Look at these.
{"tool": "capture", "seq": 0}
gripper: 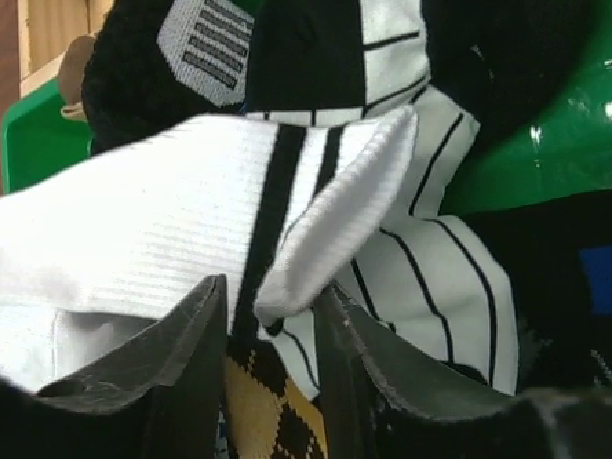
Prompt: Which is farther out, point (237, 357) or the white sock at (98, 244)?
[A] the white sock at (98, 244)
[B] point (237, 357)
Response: [B] point (237, 357)

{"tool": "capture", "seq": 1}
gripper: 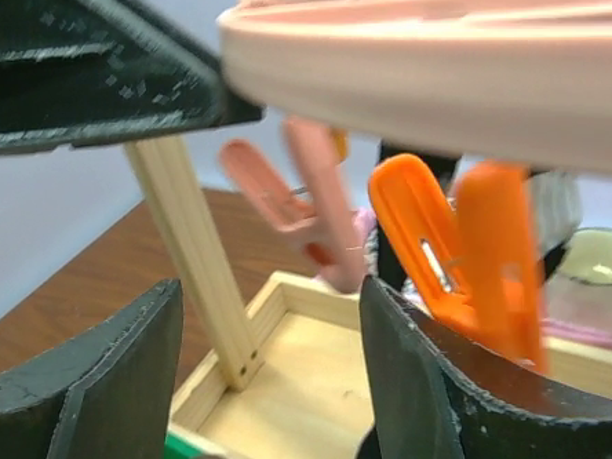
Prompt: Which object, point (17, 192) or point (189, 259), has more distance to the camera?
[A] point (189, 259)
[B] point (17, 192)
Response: [B] point (17, 192)

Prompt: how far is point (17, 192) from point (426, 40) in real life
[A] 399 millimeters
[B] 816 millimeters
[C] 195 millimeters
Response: [B] 816 millimeters

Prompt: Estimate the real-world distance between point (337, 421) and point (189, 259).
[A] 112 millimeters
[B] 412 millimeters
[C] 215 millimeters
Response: [C] 215 millimeters

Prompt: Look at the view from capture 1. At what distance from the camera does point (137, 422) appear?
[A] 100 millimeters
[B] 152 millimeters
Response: [A] 100 millimeters

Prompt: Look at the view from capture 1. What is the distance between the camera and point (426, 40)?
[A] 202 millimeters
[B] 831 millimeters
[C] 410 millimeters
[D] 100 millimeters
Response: [D] 100 millimeters

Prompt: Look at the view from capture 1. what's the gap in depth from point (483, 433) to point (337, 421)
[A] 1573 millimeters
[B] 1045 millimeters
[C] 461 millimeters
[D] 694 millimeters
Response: [C] 461 millimeters

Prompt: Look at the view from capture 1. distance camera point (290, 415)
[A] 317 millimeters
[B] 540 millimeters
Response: [B] 540 millimeters

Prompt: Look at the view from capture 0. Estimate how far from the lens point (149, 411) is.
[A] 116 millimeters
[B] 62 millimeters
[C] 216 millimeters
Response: [B] 62 millimeters

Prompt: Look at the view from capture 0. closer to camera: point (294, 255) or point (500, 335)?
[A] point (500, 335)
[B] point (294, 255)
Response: [B] point (294, 255)

